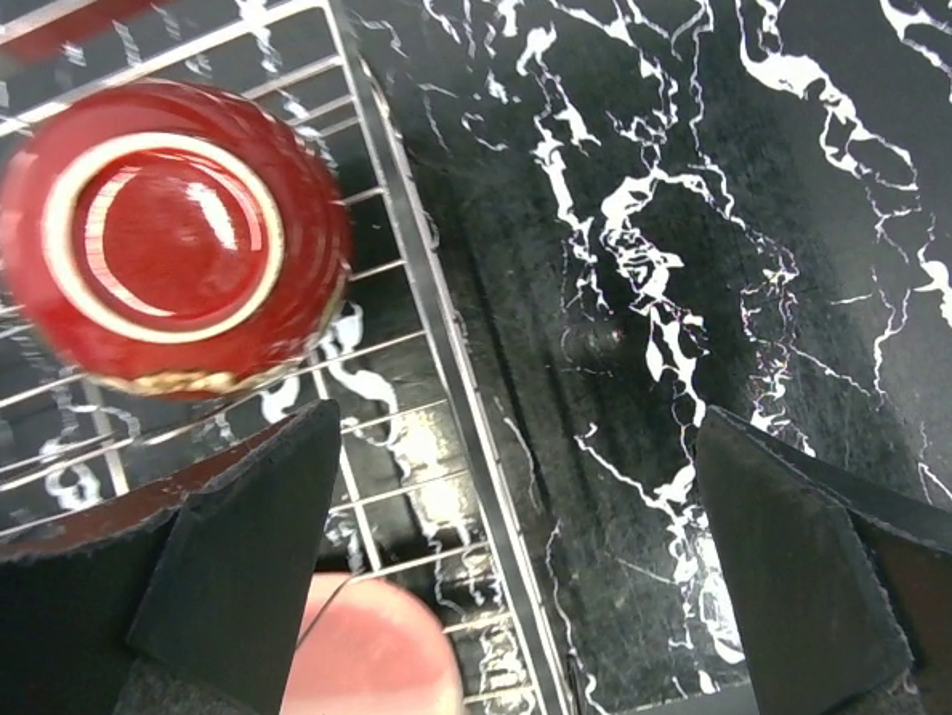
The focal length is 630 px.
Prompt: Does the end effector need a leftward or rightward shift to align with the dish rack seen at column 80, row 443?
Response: Left

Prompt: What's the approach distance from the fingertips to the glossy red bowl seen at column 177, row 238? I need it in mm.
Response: Approx. 56 mm

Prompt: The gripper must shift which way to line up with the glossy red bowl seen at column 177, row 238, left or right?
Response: Left

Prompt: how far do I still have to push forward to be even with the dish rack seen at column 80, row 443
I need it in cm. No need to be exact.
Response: Approx. 8 cm

